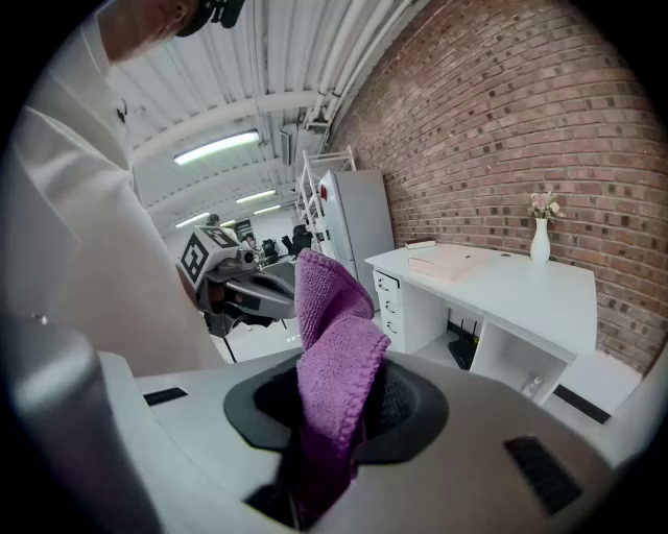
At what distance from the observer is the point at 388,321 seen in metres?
1.225

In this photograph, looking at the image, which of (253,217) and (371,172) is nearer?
(371,172)

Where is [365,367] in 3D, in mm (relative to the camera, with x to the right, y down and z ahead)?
(13, 43, 61)

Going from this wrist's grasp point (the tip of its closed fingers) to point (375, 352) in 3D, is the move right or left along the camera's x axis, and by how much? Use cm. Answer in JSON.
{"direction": "right", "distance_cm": 2.5}

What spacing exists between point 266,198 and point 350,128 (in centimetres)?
366.3

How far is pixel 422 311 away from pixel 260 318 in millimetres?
1131

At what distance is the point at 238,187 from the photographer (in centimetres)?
394.8

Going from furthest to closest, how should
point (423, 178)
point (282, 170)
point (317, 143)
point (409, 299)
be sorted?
point (282, 170) > point (317, 143) > point (423, 178) > point (409, 299)

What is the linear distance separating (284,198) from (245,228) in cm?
156.5

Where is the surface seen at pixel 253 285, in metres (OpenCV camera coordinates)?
(-0.117, 0.024, 0.208)

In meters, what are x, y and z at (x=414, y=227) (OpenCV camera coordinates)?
(0.759, -0.393, 1.401)

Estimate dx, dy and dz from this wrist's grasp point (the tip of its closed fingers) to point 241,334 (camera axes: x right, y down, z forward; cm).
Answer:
(-136.0, 90.0, 189.3)

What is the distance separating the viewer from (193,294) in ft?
0.576

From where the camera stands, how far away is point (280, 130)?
2.054m

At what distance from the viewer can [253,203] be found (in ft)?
14.641

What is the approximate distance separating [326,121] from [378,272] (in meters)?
2.426

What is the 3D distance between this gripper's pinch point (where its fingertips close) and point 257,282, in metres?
0.174

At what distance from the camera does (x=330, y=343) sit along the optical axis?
0.071m

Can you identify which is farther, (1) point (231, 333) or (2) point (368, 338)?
(1) point (231, 333)

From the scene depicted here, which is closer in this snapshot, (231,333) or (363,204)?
(363,204)

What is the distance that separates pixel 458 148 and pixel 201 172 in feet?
14.937

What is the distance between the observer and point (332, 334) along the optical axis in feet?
0.247

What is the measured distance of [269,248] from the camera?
4261mm

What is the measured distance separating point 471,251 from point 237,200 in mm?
5523

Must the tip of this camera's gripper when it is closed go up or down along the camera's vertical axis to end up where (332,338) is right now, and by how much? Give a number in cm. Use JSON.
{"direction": "up", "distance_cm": 1.9}

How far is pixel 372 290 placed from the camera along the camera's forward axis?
1.706 metres

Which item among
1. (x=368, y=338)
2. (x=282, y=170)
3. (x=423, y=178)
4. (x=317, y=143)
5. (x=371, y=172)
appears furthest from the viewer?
(x=282, y=170)
